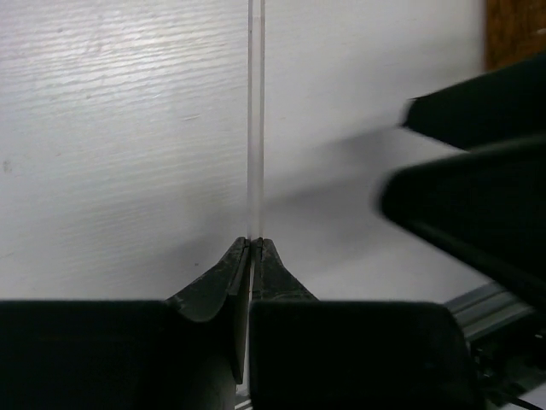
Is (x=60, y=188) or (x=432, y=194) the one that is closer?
(x=432, y=194)

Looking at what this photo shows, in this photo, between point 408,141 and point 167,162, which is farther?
point 408,141

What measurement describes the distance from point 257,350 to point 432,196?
0.186 ft

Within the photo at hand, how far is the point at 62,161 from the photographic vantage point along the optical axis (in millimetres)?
188

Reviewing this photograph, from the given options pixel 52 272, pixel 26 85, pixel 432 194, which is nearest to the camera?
pixel 432 194

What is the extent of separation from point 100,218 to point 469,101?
0.20 metres

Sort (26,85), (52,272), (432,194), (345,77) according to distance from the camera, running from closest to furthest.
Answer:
(432,194) < (26,85) < (52,272) < (345,77)

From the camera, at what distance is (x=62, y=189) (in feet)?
0.63

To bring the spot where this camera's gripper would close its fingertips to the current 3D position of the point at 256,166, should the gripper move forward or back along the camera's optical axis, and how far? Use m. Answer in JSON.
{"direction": "forward", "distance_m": 0.077}

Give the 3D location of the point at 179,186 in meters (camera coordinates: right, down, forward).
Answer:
(-0.055, -0.014, 0.213)

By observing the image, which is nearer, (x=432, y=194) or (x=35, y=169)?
(x=432, y=194)

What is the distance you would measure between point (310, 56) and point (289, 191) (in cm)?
9.2

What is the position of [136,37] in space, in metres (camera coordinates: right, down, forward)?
(-0.073, -0.096, 0.187)

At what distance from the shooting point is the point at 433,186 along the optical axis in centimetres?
7.5

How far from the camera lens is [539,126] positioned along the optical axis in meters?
0.13

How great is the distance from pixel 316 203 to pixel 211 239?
3.17 inches

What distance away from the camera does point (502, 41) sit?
0.832 ft

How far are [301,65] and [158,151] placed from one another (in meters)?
0.11

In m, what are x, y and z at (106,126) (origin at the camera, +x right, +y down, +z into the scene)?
(-0.092, -0.047, 0.192)

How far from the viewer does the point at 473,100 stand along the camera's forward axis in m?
0.14

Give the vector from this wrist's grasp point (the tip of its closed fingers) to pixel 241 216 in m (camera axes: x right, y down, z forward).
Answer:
(-0.012, -0.011, 0.081)

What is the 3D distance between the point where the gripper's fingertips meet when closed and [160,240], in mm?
92

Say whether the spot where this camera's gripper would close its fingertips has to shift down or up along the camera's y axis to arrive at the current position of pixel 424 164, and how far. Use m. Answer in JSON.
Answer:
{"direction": "up", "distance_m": 0.027}

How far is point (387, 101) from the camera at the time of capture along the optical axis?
0.817 ft

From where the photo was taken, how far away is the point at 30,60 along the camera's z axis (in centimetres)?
17.3

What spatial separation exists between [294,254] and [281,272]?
0.15 m

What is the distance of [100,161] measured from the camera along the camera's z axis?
19.4 centimetres
